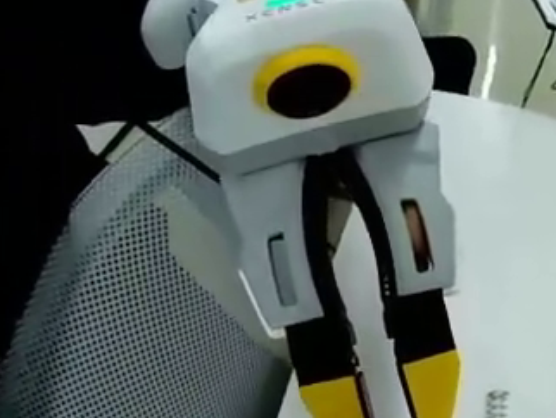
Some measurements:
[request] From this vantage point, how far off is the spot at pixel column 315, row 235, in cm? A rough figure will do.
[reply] The spot at pixel column 315, row 235 sits about 14 cm away.
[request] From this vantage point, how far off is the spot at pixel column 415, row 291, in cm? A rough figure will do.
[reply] The spot at pixel column 415, row 291 sits about 12 cm away.
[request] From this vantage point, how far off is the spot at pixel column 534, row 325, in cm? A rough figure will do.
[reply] The spot at pixel column 534, row 325 sits about 22 cm away.
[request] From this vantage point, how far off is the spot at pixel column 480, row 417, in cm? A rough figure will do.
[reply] The spot at pixel column 480, row 417 sits about 19 cm away.
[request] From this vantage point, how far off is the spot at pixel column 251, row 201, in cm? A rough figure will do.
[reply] The spot at pixel column 251, row 201 sits about 14 cm away.
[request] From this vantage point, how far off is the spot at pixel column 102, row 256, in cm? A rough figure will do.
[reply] The spot at pixel column 102, row 256 sits about 19 cm away.
